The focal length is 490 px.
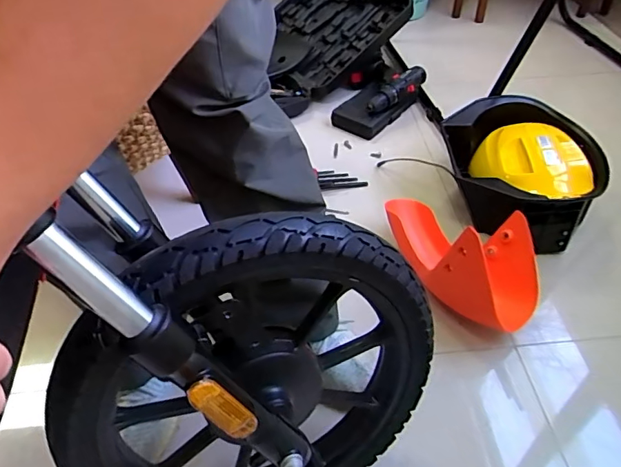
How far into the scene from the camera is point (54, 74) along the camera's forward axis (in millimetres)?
153

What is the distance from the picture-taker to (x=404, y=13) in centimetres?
123.4

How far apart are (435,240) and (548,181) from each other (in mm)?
203

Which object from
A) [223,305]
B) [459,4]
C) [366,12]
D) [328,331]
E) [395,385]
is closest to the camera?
[223,305]

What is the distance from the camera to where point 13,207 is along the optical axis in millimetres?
173

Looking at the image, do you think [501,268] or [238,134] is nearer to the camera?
[238,134]

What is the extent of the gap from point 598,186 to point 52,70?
81.5 cm

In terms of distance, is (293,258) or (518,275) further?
(518,275)

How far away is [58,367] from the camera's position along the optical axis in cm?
41.2

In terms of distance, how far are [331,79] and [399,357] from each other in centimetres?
88.7

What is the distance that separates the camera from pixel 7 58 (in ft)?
0.49

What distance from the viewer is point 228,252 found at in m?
0.40

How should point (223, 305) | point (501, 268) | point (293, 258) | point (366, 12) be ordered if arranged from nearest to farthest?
point (293, 258) < point (223, 305) < point (501, 268) < point (366, 12)

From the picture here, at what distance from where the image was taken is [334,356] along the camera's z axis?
1.774ft

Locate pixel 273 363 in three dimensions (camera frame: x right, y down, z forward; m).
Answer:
(-0.037, 0.131, 0.498)

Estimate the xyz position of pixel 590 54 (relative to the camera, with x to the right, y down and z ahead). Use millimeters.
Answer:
(680, -434, 1194)

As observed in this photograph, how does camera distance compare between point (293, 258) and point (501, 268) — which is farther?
point (501, 268)

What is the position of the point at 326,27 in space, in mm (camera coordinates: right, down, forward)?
(43, -566, 1357)

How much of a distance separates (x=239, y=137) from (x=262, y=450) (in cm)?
32.6

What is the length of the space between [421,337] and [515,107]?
64.3cm

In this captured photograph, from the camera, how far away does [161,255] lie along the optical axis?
1.293 feet

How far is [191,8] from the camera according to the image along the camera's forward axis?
0.546ft

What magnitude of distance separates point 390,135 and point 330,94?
0.18 meters
